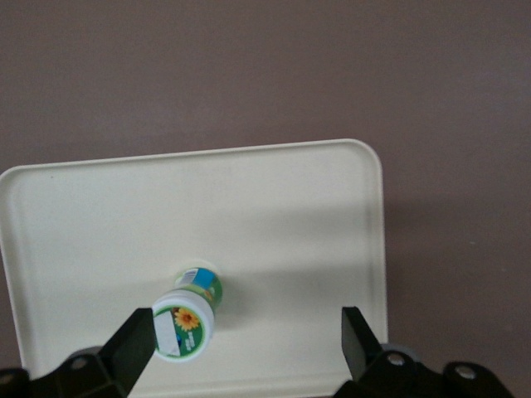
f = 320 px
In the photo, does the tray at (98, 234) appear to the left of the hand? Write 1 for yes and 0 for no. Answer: 1
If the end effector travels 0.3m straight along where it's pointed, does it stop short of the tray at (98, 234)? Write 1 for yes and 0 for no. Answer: 0
